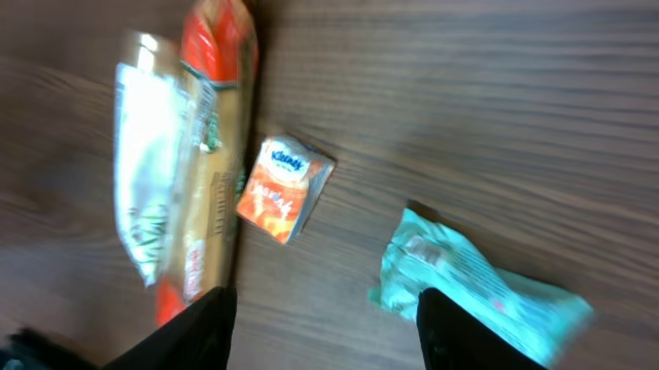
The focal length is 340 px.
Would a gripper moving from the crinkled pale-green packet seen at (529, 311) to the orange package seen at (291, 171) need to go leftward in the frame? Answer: Yes.
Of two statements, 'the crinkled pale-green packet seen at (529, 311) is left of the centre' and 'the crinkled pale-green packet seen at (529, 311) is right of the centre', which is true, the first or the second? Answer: The second.
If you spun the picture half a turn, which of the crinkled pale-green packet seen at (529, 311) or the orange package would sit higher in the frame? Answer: The crinkled pale-green packet.
